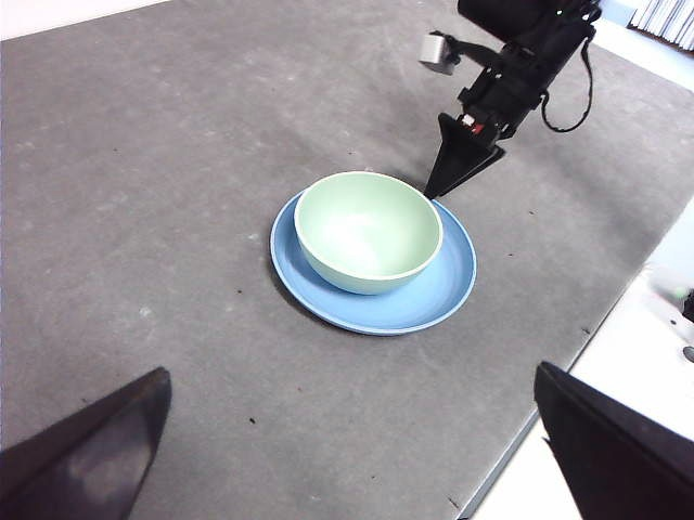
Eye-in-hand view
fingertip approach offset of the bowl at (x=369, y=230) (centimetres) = 38.9
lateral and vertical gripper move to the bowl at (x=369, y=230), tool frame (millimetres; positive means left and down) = -14, 80
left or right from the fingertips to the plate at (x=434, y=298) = right
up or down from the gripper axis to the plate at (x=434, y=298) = down
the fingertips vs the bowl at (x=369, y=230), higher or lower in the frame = lower
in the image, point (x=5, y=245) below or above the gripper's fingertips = above
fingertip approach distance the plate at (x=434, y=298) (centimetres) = 31.5
